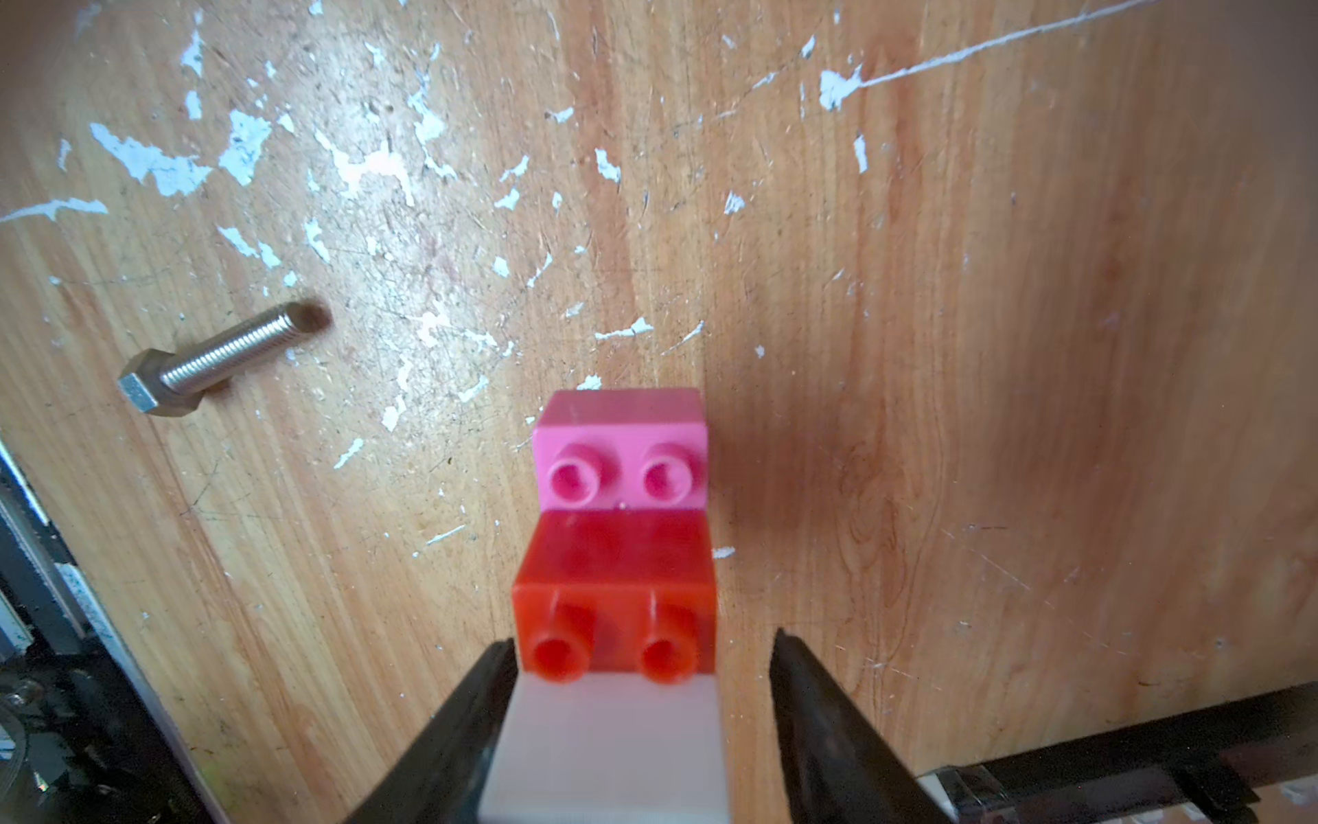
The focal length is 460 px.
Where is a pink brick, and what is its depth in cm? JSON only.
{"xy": [620, 444], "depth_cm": 8.4}
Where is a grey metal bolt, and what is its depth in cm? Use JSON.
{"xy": [162, 379], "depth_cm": 16.8}
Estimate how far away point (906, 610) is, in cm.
21.6
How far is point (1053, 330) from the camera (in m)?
0.17
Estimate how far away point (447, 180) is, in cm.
15.9
